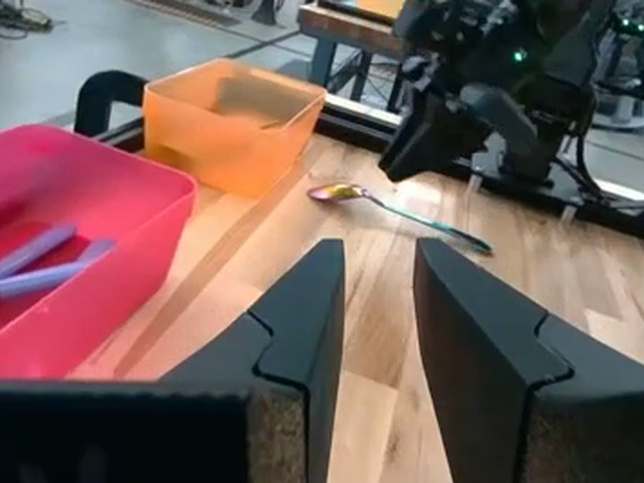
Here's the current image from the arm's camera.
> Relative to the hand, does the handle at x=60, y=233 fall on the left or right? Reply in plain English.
From what I can see, left.
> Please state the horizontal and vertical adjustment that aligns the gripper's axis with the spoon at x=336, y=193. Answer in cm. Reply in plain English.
You'd move 0.9 centimetres left and 15.3 centimetres down.
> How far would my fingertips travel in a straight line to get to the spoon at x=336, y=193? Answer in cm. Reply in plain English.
roughly 42.9 centimetres
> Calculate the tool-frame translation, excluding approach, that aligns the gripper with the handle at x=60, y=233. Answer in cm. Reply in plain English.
It's 18.7 centimetres left and 11.3 centimetres down.
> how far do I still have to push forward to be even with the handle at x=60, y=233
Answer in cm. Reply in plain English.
Estimated 23.9 centimetres.
